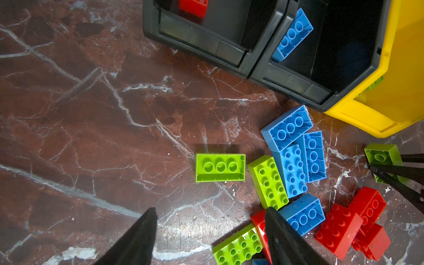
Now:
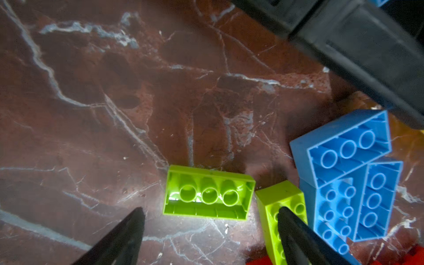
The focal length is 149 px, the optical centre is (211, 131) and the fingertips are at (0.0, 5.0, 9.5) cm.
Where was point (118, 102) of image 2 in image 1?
[163, 121]
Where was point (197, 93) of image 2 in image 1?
[205, 111]
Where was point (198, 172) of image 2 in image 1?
[212, 154]
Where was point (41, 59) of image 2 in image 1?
[122, 104]
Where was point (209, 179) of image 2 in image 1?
[219, 158]
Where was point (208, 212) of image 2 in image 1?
[222, 178]
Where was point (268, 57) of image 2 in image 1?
[239, 87]
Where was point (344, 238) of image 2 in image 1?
[303, 182]
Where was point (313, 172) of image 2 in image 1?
[274, 143]
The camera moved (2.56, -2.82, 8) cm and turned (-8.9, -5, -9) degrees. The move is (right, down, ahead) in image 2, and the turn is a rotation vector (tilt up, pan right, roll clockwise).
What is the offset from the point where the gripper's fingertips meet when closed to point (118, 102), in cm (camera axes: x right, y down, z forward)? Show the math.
Same point in image 1: (163, 121)
Lens distortion: small
With the camera's turn undone = (163, 121) rotated by (8.9, 5, 9) degrees = (180, 91)
Parallax in x = 180 − 118 = 62 px
Pixels from centre = 180 − 211 = -31 px
Depth = (focal length × move right − pixels from centre × move ahead) / parallax = (149 × 2.56 − (-31) × 8) / 62 = (381.44 − (-248)) / 62 = 629.44 / 62 = 10.2 cm
Right of the camera = (x − centre x) × depth / focal length = (118 − 211) × 10.2 / 149 = -6.4 cm
Down from the camera = (y − centre y) × depth / focal length = (102 − 131) × 10.2 / 149 = -2.0 cm
From the fingertips = (right, down, depth) − fingertips = (-6.4, -2.0, 10.2) − (0.0, 5.0, 9.5) = (-6.4, -7.0, 0.7) cm
Would closing now pinch that exact spot? no
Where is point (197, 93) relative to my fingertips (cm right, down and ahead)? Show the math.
Same point in image 1: (205, 111)
Lens distortion: small
With the camera's turn undone = (205, 111) rotated by (8.9, 5, 9) degrees = (223, 87)
Parallax in x = 223 − 197 = 26 px
Pixels from centre = 223 − 211 = 12 px
Depth = (focal length × move right − pixels from centre × move ahead) / parallax = (149 × 2.56 − 12 × 8) / 26 = (381.44 − 96) / 26 = 285.44 / 26 = 11.0 cm
Right of the camera ≈ -1.0 cm
Down from the camera ≈ -2.6 cm
From the fingertips = (right, down, depth) − fingertips = (-1.0, -2.6, 11.0) − (0.0, 5.0, 9.5) = (-1.0, -7.6, 1.5) cm
Would closing now pinch that exact spot? no
